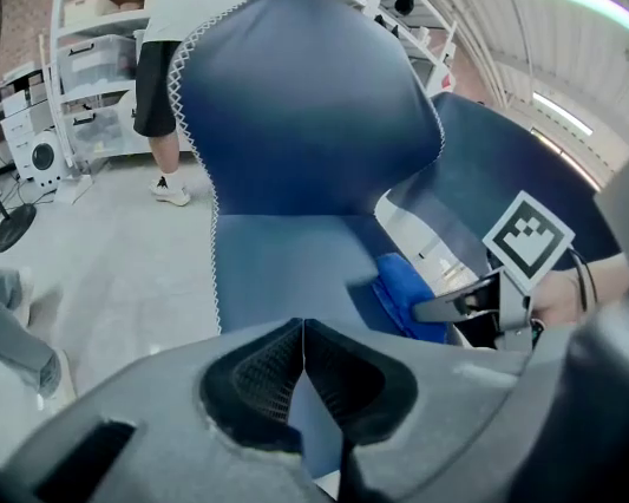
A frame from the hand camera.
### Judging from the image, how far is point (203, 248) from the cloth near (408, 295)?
76.0 cm

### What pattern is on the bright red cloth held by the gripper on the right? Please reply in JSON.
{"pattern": null, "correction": "The cloth held by the gripper on the right is blue, not red, and it looks plain."}

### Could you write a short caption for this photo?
A gripper holds a blue cloth against a dark blue chair with white stitching along its edge.

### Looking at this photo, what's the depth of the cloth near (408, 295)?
22.2 cm

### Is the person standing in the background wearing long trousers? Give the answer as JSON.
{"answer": "no"}

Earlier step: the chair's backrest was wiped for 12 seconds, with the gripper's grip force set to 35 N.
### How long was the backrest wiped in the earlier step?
The backrest was wiped for 12 seconds.

